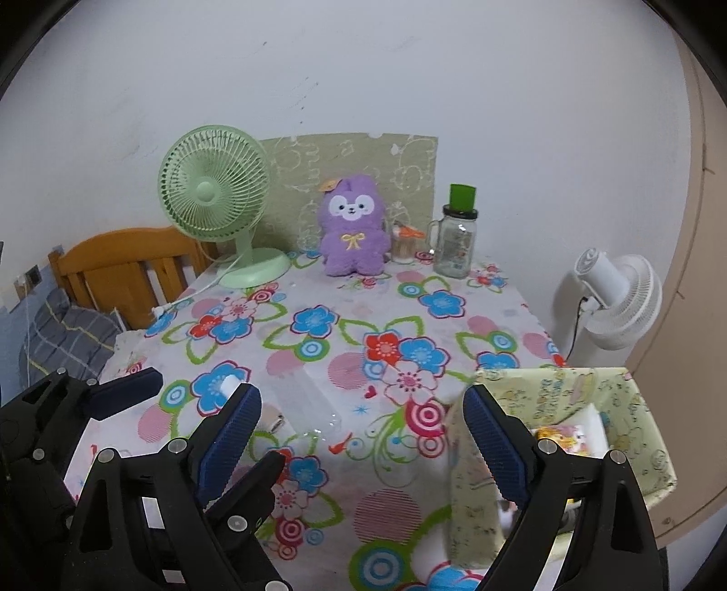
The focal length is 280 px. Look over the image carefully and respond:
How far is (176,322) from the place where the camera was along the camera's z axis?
1.423ft

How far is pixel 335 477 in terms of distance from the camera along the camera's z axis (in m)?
0.232

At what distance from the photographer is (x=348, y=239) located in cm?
53.1

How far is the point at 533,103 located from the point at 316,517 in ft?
2.802

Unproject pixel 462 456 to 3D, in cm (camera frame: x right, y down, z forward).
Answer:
(8.3, 11.8, 19.7)

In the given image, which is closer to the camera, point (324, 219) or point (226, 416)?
point (226, 416)

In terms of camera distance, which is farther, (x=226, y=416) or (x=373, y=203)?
(x=373, y=203)

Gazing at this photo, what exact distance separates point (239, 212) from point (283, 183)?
21.5 cm

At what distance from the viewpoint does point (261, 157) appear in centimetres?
38.6

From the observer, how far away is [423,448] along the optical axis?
257 millimetres

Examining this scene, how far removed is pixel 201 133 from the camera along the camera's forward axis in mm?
333

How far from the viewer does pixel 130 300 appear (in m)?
0.732

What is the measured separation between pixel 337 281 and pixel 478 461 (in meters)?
0.436

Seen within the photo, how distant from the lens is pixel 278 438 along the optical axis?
0.268 meters

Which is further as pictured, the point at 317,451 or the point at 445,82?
the point at 445,82

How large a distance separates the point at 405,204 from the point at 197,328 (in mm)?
510

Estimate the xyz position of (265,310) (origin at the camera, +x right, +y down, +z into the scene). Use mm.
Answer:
(-165, -2, 463)

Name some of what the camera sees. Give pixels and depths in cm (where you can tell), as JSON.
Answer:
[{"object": "beige band", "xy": [273, 421]}, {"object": "green desk fan", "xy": [214, 191], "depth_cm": 38.0}, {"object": "purple plush toy", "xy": [352, 227], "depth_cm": 52.8}, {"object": "white fan", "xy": [609, 300]}, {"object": "flat clear plastic packet", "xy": [318, 400]}, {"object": "green lid", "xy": [462, 197], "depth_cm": 47.3}]
